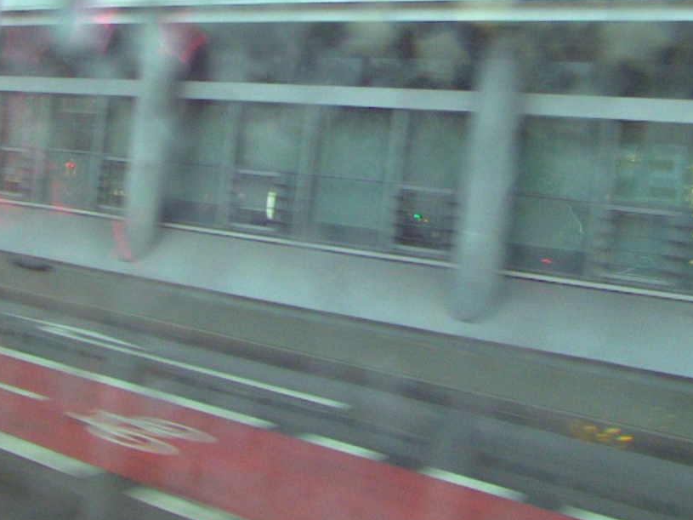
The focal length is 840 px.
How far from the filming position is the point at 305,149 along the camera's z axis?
46.4 ft

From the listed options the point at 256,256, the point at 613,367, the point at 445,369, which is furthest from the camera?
the point at 256,256

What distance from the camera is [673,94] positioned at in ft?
38.7

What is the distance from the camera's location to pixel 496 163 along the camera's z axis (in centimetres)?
1178

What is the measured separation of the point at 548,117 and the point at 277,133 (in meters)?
4.49

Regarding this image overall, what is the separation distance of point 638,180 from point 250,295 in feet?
19.0

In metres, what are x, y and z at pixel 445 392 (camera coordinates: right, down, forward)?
(1.03, 1.36, 9.21)

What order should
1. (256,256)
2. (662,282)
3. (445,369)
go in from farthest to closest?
(256,256), (662,282), (445,369)

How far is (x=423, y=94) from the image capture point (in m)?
12.8

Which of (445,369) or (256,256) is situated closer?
(445,369)

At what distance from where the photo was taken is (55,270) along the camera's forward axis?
48.5 feet

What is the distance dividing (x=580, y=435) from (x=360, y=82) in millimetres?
6898

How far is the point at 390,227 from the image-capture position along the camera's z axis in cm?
1308

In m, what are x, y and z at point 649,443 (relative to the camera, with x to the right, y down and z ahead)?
(2.82, 1.66, 8.40)

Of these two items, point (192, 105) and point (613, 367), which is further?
point (192, 105)

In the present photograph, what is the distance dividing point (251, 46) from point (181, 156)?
93.9 inches

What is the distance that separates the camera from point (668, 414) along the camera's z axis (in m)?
9.34

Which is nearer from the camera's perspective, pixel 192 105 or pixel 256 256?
pixel 256 256

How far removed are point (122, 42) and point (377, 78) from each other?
209 inches

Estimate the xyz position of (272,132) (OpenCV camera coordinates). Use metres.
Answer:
(-1.29, -2.12, 14.35)

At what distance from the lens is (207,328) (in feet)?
35.2

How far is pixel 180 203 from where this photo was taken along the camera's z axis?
14.8 m

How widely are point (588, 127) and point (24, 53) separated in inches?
439
